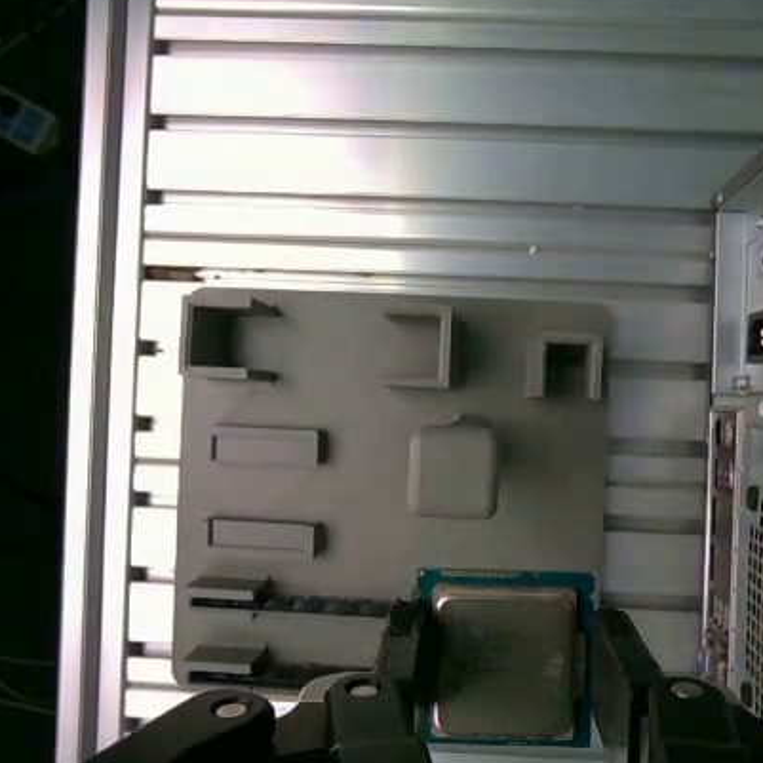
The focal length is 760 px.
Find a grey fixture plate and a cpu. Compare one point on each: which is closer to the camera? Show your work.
Grey fixture plate: at (389, 478), depth ~ 38.4 cm
Cpu: at (501, 657), depth ~ 15.7 cm
Depths: 15.7 < 38.4
Closer: cpu
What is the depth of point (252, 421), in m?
0.386
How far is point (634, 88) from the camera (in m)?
0.385
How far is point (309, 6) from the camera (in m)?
0.392
